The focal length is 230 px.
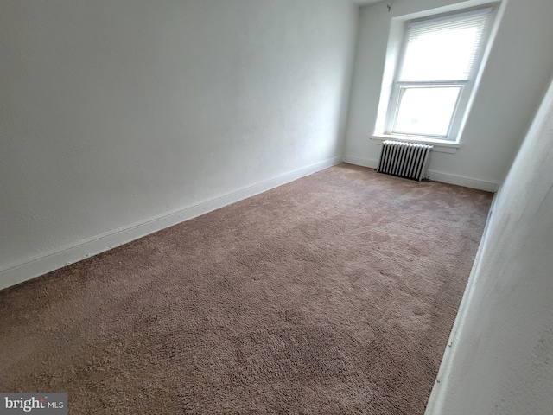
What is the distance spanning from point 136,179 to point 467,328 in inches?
90.0

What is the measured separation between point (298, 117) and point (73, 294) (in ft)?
9.82

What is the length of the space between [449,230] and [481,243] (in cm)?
28

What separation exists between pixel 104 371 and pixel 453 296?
1932mm

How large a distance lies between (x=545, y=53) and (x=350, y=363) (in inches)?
153

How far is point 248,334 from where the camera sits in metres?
1.19

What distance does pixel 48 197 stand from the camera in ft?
4.92

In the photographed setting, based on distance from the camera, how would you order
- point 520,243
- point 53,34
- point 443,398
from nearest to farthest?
point 520,243 < point 443,398 < point 53,34

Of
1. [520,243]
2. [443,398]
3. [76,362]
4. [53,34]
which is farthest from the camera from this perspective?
[53,34]

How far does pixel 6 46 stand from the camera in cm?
121

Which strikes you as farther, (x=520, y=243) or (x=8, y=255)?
(x=8, y=255)

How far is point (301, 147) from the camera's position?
350cm

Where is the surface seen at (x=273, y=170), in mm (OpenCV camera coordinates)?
(-41, -501, 3150)

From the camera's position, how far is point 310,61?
3.09 metres

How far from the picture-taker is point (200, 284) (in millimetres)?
1508

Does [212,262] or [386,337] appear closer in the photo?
[386,337]

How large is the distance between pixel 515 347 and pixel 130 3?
2.42 m

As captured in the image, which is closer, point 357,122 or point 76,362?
point 76,362

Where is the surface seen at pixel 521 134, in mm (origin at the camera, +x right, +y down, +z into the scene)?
(3025, -901, 2850)

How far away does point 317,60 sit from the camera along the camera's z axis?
320cm

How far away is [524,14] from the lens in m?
2.59

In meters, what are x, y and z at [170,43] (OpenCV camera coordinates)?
(-0.83, -1.28, 1.80)

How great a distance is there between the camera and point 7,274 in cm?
142
